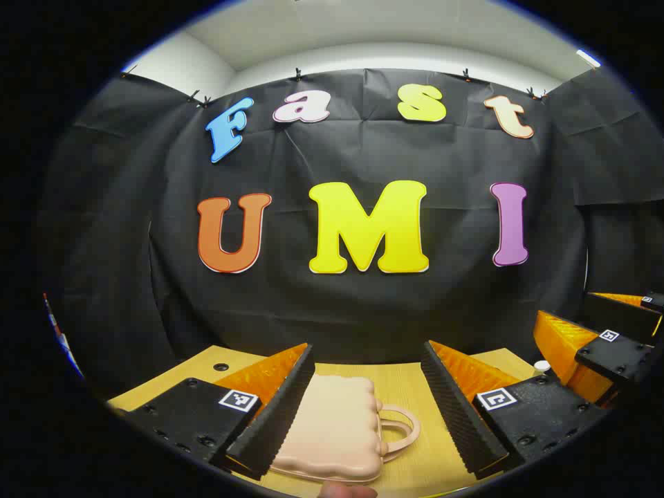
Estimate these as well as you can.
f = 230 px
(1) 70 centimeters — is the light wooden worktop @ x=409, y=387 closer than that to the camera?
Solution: yes
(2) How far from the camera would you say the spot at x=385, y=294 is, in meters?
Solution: 0.580 meters or so.
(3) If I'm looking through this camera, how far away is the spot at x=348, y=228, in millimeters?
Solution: Depth: 604 millimeters.
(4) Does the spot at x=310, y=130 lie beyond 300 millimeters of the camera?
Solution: yes
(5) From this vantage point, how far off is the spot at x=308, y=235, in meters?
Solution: Roughly 0.628 meters.
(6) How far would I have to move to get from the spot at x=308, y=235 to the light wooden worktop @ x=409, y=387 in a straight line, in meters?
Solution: About 0.554 meters apart.
